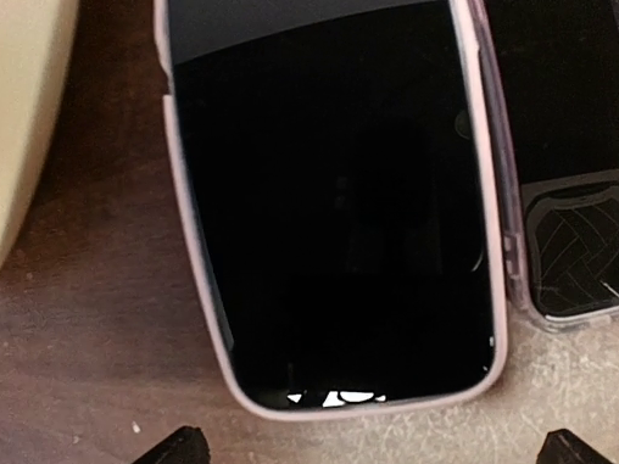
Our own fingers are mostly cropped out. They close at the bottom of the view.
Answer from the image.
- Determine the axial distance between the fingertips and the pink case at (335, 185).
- 2.7cm.
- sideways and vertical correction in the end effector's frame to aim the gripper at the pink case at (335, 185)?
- Left: 0.9cm and up: 6.1cm.
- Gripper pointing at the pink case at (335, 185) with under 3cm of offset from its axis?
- No.
